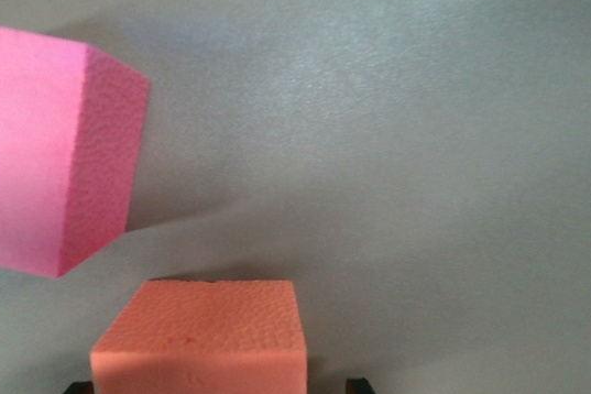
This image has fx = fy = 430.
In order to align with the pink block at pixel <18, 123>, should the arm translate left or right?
Left
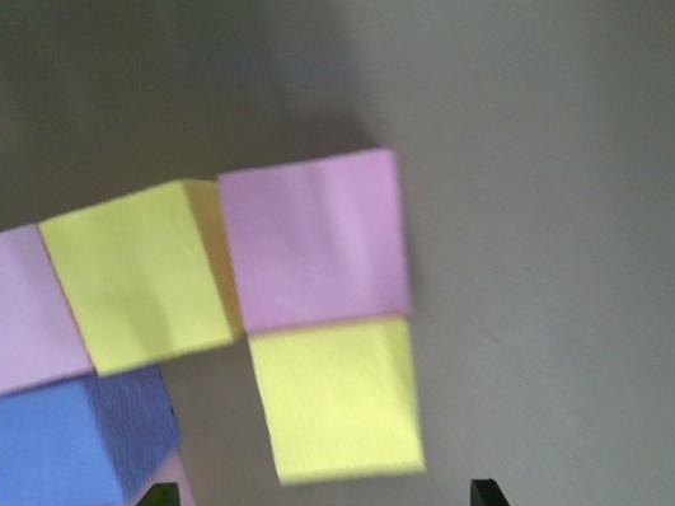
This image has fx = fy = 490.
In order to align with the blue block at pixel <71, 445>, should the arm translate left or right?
Left
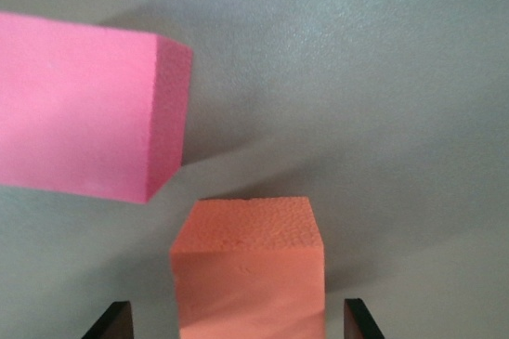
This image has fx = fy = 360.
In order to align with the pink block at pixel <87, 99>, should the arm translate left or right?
Left
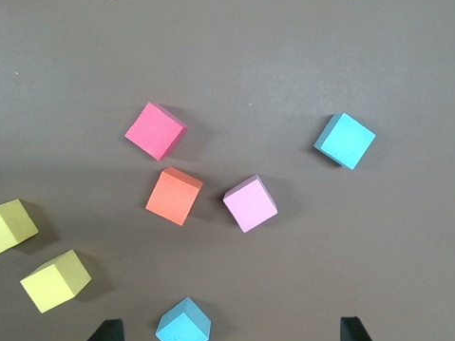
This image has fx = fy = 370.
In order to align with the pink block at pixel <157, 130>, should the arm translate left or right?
Left
